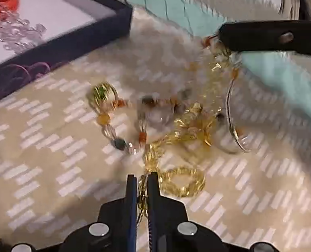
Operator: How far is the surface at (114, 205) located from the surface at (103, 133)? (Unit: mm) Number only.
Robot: 70
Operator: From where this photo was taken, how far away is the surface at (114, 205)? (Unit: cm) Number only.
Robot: 9.5
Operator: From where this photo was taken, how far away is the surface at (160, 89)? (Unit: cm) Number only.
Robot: 19.4
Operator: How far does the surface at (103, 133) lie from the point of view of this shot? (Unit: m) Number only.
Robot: 0.157
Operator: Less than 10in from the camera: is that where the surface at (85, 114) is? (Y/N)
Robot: Y
